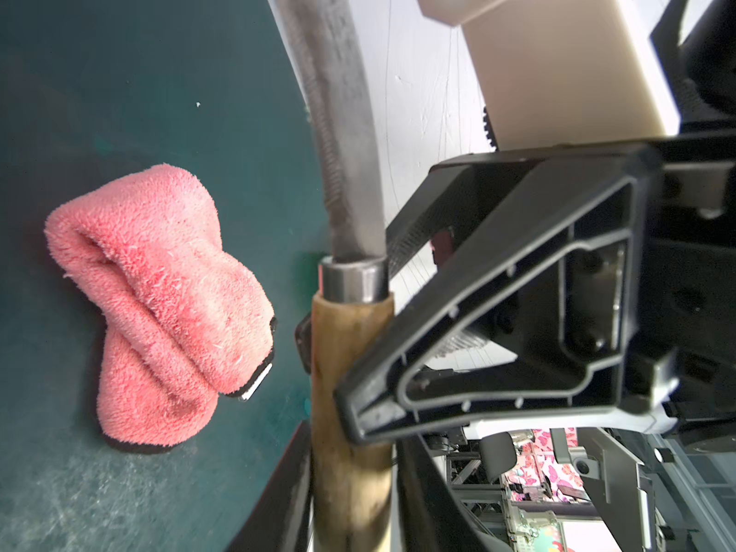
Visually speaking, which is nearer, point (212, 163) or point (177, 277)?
point (177, 277)

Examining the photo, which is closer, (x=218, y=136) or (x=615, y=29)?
(x=615, y=29)

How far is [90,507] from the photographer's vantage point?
151 mm

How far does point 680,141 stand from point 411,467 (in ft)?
0.314

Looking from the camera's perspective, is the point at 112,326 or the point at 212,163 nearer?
the point at 112,326

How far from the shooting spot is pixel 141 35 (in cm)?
22.9

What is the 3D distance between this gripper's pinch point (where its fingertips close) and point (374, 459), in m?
0.022

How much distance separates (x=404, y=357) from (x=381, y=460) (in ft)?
0.089

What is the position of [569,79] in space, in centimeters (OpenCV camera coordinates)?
(5.2, -4.8, 8.0)

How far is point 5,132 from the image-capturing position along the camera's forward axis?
144mm

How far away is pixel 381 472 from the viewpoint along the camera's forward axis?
0.255 ft

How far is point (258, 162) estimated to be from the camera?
343mm

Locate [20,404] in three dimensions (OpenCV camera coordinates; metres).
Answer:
(-0.156, 0.054, 0.134)

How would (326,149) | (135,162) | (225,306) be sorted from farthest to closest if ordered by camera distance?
(135,162), (225,306), (326,149)

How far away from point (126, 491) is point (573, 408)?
21.8 cm

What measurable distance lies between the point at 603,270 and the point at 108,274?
19.6 centimetres

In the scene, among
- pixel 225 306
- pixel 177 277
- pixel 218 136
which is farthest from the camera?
pixel 218 136

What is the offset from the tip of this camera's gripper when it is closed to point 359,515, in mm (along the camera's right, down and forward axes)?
(1, 6, -19)

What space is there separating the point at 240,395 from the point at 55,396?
85mm

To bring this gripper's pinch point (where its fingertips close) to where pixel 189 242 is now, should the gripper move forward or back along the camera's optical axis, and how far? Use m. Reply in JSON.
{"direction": "forward", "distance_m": 0.069}

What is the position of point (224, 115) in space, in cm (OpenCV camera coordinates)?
(-14.5, -15.2, 30.3)

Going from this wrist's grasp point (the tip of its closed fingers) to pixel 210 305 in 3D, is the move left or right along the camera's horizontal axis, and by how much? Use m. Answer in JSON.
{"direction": "left", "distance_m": 0.082}

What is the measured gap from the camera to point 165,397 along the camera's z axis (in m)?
0.174

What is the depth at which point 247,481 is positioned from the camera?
0.243 meters

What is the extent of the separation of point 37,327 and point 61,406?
0.125 ft

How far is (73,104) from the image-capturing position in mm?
175

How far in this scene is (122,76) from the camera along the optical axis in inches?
8.17
